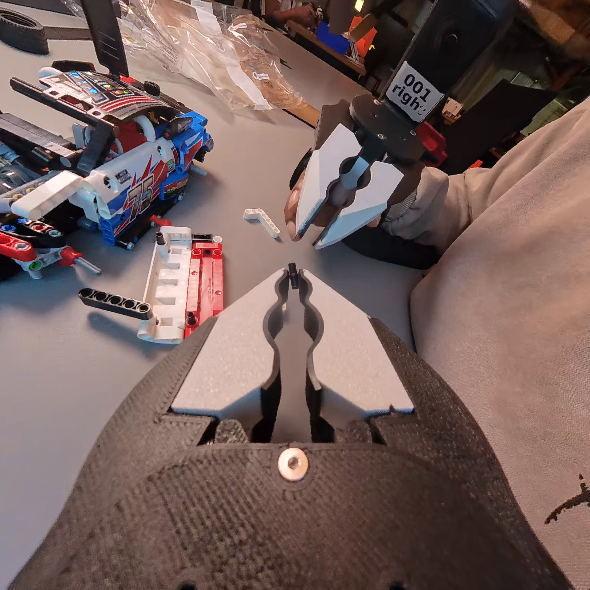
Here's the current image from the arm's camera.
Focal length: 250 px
How far back from the lens is pixel (578,222), in centimeters? Leave out the unit.
18.4
I want to know how far pixel (537,508) is from the camera. (Unit: centimeters) Leave out the unit.
14.0
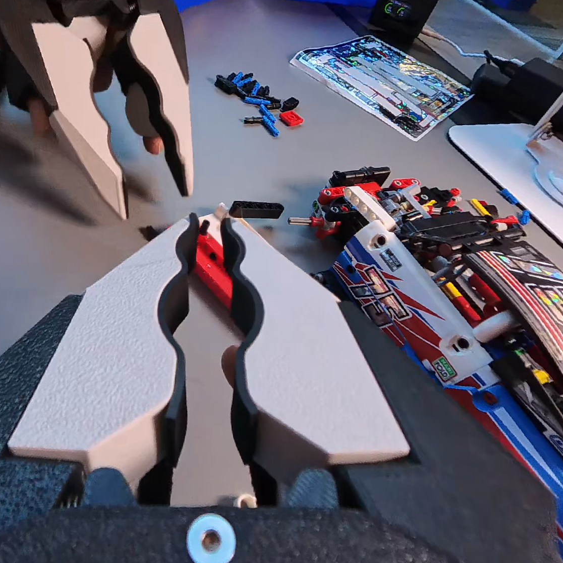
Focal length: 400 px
How far back from the lens is pixel (357,238), in centimeters? Leave out the unit.
23.8
I want to know how far pixel (190,160) is from the camera. (Unit: centimeters) Leave out the unit.
22.8
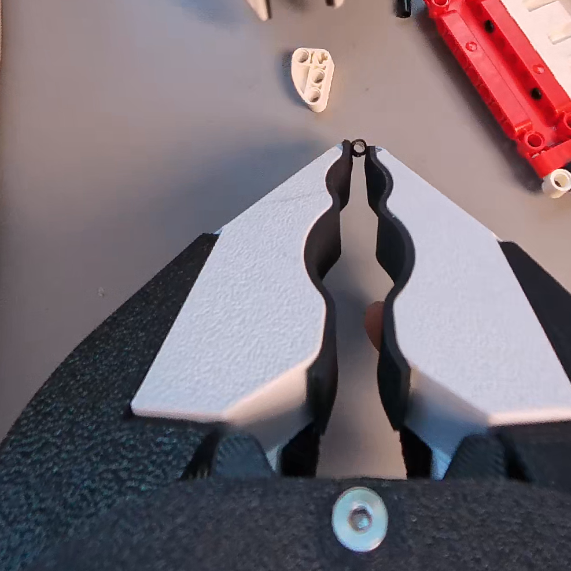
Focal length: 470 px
How far back from the lens is pixel (247,278), in centimeters? Leave out the unit.
8.9
I want to know how far pixel (374,386) is from the camera. (Unit: centimeters) Leave out the unit.
16.5
